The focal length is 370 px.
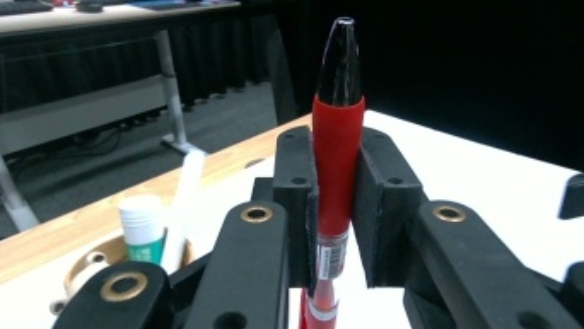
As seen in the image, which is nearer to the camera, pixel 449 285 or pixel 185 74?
pixel 449 285

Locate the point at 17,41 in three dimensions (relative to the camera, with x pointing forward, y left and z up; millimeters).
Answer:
(902, 650, 292)

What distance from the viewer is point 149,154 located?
76.51 inches

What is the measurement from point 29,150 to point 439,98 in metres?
1.909

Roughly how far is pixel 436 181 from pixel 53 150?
2046mm

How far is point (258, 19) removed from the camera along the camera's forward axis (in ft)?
8.367

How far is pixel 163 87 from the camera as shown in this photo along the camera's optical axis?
5.978 ft

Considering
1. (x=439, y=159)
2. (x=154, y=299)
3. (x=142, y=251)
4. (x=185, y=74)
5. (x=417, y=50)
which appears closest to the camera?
(x=154, y=299)

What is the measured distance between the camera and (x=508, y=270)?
57 mm

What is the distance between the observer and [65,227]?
416 mm

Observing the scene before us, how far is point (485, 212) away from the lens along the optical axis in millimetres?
398

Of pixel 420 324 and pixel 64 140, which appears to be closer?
pixel 420 324

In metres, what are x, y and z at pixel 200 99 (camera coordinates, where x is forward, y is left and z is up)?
(2.453, 0.594, 0.423)

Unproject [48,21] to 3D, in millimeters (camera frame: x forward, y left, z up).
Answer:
(1065, 682, 402)

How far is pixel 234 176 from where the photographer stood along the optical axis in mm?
476

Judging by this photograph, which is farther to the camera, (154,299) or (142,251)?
(142,251)

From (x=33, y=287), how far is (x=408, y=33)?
1093 mm

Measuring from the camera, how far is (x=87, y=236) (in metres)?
0.401

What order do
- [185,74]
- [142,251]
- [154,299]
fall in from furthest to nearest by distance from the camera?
[185,74] > [142,251] > [154,299]

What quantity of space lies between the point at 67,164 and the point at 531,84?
197.1 cm

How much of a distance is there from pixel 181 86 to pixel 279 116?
967 millimetres

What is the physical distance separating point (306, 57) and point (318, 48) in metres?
0.066

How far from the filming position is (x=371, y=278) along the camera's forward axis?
0.089 m
